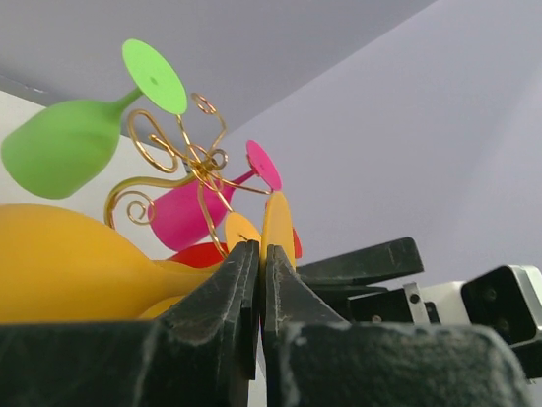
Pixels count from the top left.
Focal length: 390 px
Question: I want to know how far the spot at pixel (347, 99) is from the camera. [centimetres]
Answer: about 96.8 cm

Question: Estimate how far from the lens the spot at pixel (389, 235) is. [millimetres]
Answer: about 898 mm

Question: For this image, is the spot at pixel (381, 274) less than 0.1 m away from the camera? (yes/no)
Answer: no

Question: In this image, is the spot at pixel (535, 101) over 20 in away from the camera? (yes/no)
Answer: yes

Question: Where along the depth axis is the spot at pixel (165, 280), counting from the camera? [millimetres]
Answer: about 173 mm

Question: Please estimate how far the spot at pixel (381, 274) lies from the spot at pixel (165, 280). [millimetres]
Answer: about 128 mm

